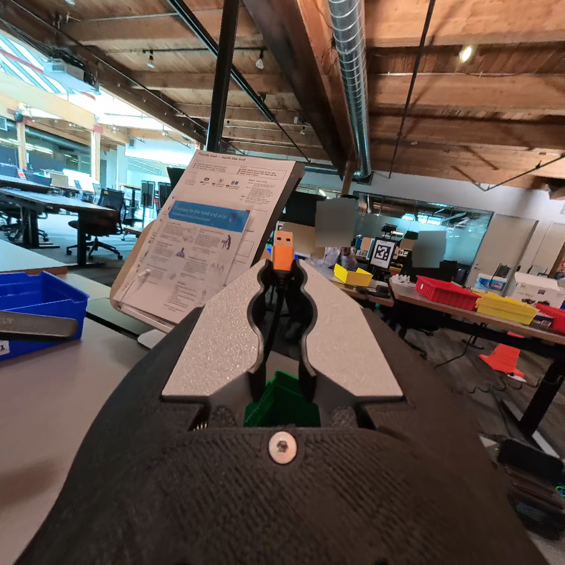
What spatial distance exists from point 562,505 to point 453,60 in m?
4.512

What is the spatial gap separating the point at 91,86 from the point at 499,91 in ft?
20.393

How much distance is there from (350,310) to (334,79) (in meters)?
3.965

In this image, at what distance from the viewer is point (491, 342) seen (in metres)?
3.383

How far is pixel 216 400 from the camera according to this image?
2.49 inches

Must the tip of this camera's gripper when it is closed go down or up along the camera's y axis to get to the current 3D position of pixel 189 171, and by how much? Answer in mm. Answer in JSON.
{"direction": "up", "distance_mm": 271}

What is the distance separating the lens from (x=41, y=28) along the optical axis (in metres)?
3.765

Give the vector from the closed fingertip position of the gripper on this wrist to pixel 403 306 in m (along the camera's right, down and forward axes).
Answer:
(0.817, 0.177, 1.455)

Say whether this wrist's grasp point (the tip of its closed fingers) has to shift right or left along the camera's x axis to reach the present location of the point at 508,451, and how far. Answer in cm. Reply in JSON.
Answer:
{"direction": "right", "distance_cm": 36.1}

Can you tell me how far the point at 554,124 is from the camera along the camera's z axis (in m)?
3.805

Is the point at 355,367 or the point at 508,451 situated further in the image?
the point at 508,451

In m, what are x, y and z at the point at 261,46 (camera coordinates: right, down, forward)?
(-0.303, -3.441, 3.458)

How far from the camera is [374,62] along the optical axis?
3.346 meters

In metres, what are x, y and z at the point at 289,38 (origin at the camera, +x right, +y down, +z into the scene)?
(0.066, -2.330, 2.266)

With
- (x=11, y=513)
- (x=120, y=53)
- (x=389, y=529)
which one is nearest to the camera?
(x=389, y=529)

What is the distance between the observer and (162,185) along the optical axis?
2.797 m

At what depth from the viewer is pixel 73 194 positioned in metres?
4.585

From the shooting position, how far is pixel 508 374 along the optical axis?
250.0 cm

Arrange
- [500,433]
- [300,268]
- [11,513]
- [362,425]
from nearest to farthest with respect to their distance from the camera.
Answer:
[362,425] → [300,268] → [11,513] → [500,433]

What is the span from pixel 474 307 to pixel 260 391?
1865 mm

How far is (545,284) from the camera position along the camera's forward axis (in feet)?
5.545

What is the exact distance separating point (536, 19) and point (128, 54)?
228.91 inches

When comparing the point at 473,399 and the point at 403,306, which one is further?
the point at 473,399

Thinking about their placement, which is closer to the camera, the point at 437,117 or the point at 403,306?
the point at 403,306

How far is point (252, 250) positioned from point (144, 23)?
5.056m

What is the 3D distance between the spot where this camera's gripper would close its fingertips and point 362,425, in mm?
106

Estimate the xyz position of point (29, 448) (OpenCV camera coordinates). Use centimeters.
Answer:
(-32.5, 21.3, 30.4)
